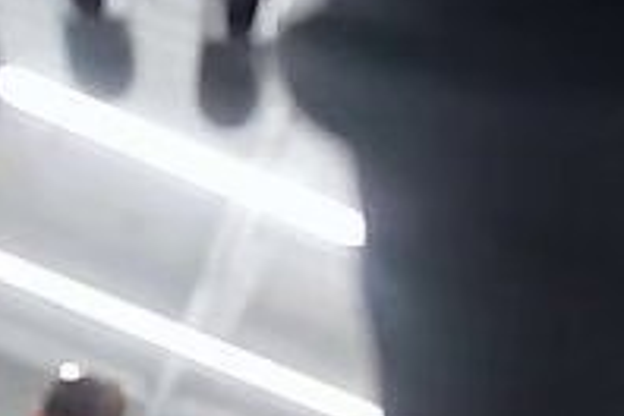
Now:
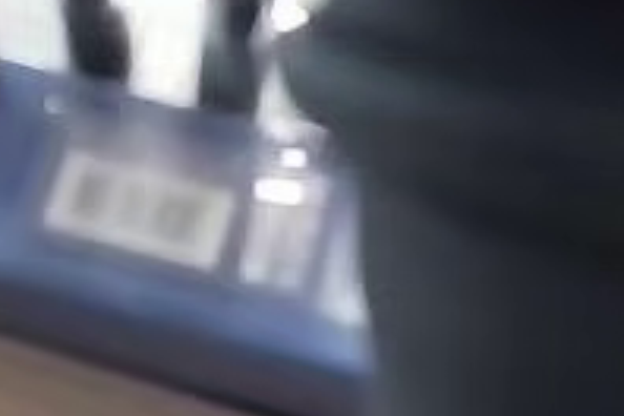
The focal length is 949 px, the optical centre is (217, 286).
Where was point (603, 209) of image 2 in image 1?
on the gripper
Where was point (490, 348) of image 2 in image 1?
on the gripper
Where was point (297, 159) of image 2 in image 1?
out of view
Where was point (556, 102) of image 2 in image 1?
on the gripper
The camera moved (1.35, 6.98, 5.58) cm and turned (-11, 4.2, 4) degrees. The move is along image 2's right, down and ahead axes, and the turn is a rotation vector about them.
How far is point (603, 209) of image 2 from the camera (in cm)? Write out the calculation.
Same point in image 1: it moves with the camera, so can't triangulate
Depth ≈ 6.4 cm
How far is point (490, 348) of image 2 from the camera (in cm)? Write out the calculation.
Same point in image 1: it moves with the camera, so can't triangulate
Depth ≈ 7.2 cm
